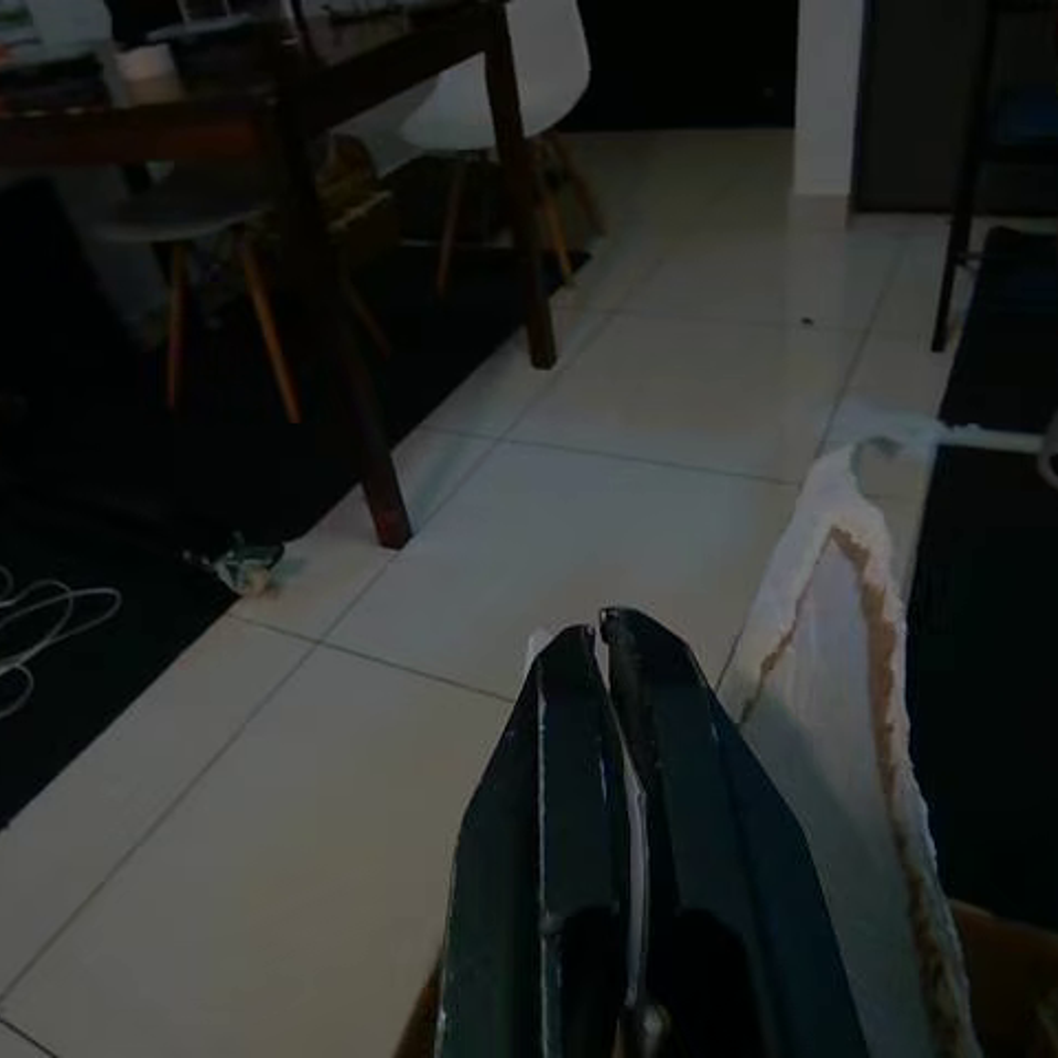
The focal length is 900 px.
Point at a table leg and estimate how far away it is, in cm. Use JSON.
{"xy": [307, 252], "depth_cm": 109.3}
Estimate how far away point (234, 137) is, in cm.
105.5
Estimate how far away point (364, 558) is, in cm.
136.2
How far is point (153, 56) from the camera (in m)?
1.240
